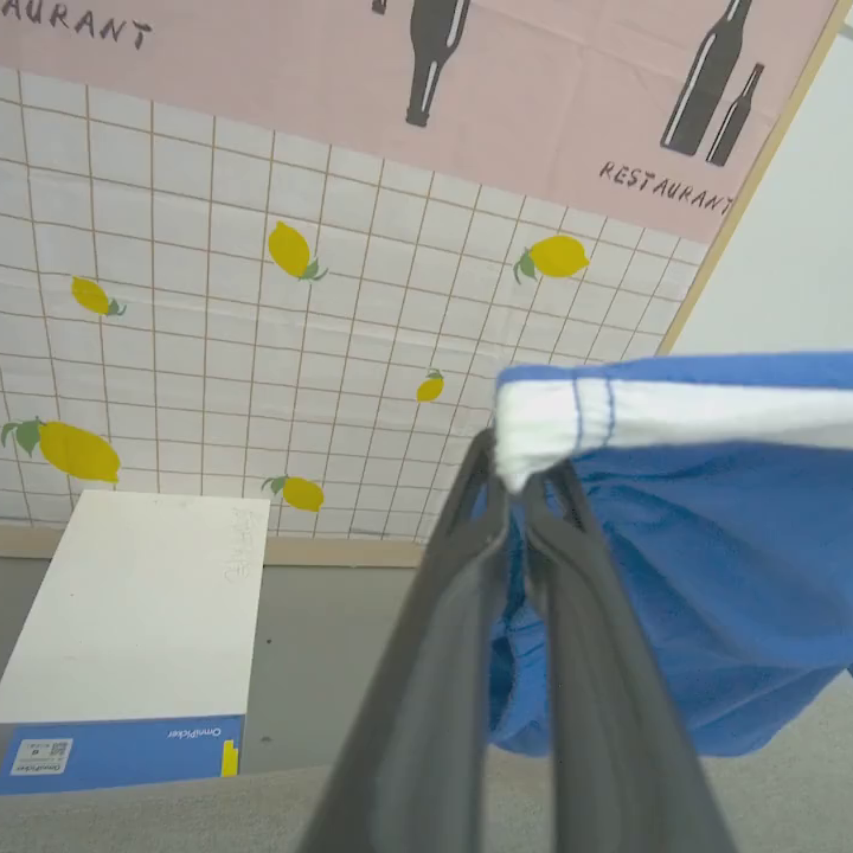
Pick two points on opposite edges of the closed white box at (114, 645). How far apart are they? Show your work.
Physical size ≈ 22.2 cm
Opposite edges: (19, 636), (252, 659)
Size in pixels = √((252 - 19)² + (659 - 636)²) = 234 px
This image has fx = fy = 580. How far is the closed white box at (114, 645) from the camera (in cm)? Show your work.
Depth = focal length · physical size / size in pixels = 580 · 22.2 / 234 = 55.0 cm
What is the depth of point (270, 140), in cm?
51.3
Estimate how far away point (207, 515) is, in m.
0.72
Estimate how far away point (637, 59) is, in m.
0.55
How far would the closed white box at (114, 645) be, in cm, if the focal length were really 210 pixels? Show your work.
Depth = focal length · physical size / size in pixels = 210 · 22.2 / 234 = 19.9 cm
